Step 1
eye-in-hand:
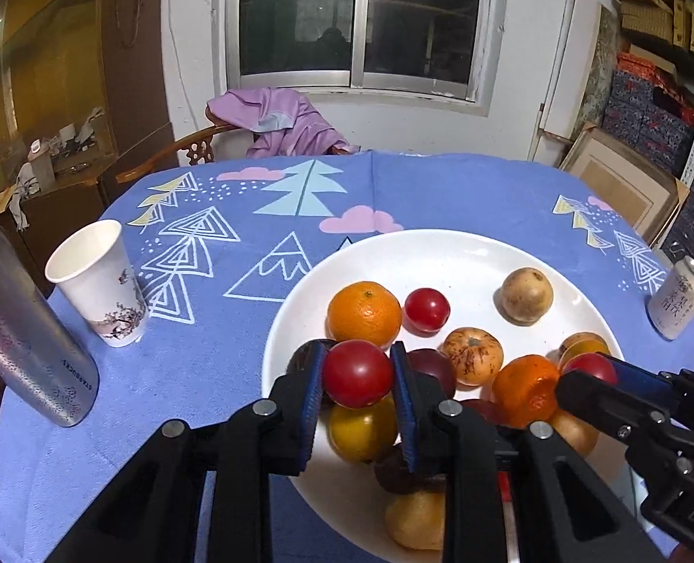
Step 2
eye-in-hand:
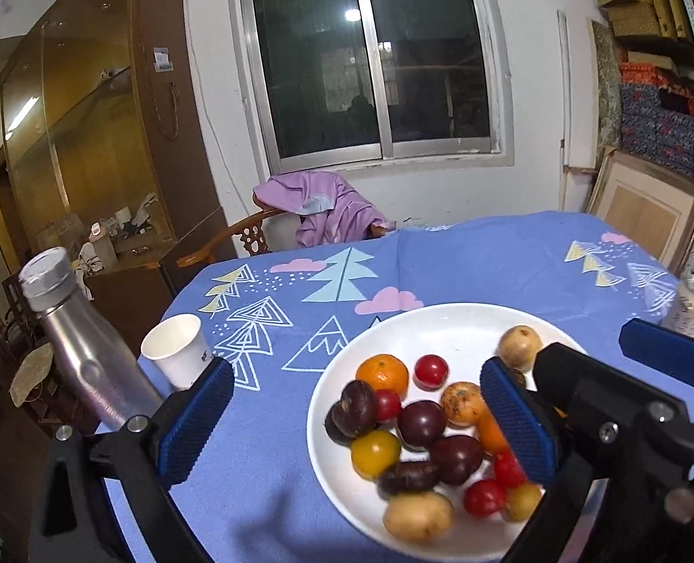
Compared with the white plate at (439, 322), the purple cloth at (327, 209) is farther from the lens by 68 centimeters.
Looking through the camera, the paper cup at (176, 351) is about 24 centimeters away.
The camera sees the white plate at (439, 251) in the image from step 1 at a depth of 25 centimeters.
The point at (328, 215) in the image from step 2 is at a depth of 101 centimeters.
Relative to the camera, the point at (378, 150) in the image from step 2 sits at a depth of 130 centimeters.
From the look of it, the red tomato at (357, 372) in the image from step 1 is 10 centimeters from the camera.
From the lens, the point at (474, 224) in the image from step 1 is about 32 centimeters away.
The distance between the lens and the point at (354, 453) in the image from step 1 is 13 centimeters.
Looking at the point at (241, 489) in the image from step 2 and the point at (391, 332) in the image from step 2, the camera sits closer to the point at (241, 489) in the image from step 2.
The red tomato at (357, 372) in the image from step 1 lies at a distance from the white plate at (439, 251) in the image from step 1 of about 18 centimeters.
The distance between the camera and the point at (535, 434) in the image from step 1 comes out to 6 centimeters.
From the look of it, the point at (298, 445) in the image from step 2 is 24 centimeters from the camera.
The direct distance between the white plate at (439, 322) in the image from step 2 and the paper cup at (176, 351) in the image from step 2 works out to 27 centimeters.
